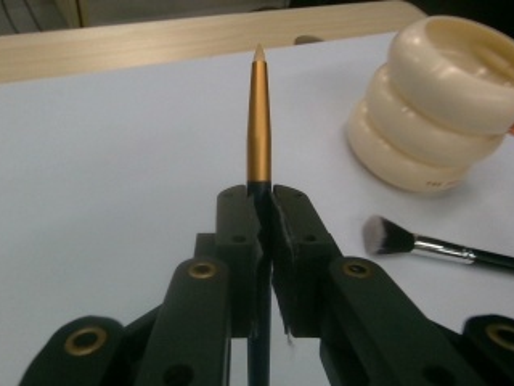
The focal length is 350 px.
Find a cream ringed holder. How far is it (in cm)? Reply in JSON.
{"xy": [444, 113], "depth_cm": 21.6}
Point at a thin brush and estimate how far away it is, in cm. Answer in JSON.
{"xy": [257, 121], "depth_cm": 8.9}
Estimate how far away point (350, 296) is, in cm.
6.1
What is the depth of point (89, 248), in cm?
20.5
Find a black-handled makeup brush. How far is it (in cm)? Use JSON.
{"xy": [448, 248], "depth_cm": 23.8}
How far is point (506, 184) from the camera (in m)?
0.30
